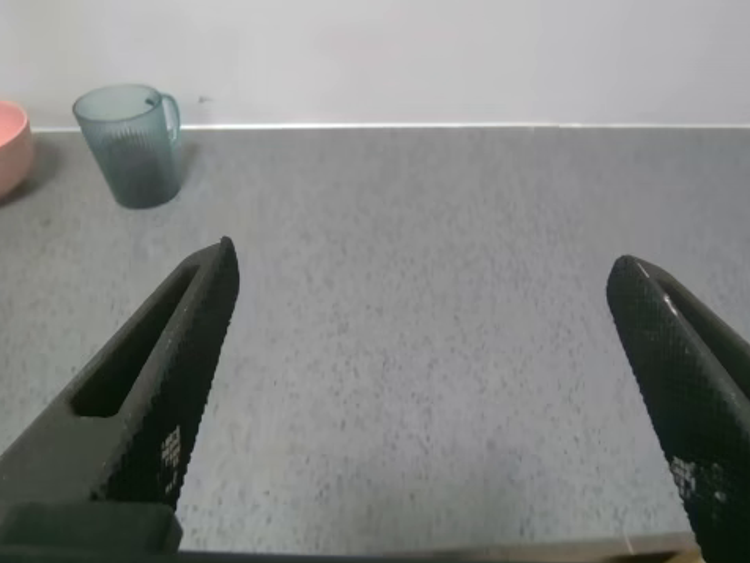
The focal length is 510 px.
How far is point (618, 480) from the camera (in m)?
0.362
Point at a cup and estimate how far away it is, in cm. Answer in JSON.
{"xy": [129, 144], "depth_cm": 50.8}
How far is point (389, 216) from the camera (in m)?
0.569
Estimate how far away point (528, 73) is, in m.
0.681
